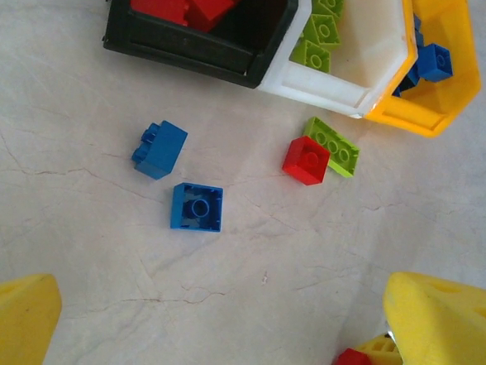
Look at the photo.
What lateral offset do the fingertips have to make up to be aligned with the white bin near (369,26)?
right by 144 millimetres

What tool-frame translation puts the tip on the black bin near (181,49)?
left by 26 millimetres, up by 47 millimetres, forward by 172 millimetres

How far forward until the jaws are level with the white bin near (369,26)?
267 millimetres

